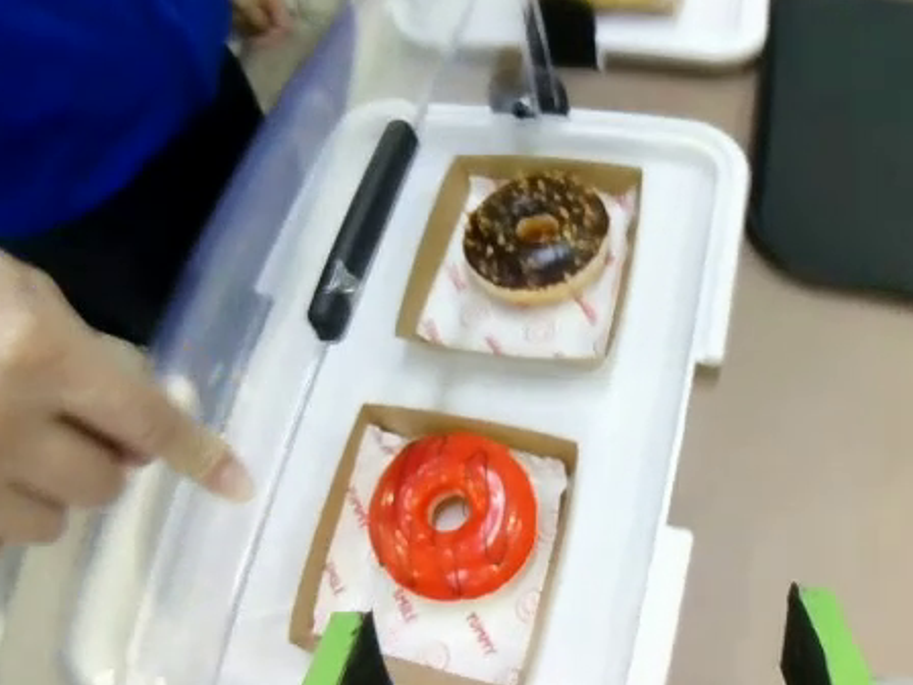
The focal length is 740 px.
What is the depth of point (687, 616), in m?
0.376
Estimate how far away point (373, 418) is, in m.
0.421
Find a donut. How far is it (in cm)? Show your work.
Pixel: (469, 561)
Endpoints: (367, 516), (536, 516)
Apparent size = 536 - 367 = 169 px
Actual size: about 9.0 cm
Depth = focal length * actual size / apparent size = 740 * 9.0 / 169 = 39.4 cm
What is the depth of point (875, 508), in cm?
38.1
